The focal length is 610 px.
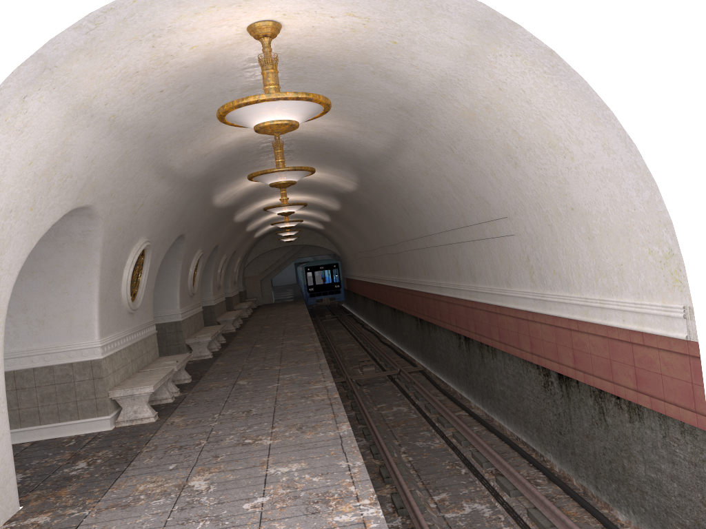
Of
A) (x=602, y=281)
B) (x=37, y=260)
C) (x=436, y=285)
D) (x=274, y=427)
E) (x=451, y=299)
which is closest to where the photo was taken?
(x=602, y=281)

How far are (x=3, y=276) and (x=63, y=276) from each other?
2.73m

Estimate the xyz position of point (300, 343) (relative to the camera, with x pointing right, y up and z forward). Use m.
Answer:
(-1.28, -1.95, 15.07)

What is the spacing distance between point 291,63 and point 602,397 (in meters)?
4.73

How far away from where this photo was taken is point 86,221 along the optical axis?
7.46 m

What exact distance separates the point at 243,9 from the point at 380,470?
594 cm

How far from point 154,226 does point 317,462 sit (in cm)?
581

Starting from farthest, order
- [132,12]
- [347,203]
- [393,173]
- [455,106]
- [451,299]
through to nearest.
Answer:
[347,203], [451,299], [393,173], [455,106], [132,12]

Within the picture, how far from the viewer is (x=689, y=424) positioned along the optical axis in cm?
490

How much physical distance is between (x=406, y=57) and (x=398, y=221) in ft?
26.3

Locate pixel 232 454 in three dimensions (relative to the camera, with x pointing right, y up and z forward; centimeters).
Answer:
(-126, -200, 643)

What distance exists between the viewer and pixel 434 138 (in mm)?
7688

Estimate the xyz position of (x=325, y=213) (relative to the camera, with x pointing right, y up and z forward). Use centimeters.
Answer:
(-101, 183, 2214)

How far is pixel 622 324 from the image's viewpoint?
549cm

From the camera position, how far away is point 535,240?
7037 mm

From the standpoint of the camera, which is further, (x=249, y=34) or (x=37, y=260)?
(x=37, y=260)

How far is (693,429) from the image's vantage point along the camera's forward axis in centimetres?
485

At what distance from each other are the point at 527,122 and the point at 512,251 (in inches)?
101

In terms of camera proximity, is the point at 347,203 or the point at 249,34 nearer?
the point at 249,34

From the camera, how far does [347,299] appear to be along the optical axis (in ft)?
117

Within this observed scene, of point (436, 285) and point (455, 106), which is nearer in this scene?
point (455, 106)

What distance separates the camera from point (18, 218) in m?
5.37

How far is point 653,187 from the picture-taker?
4527mm
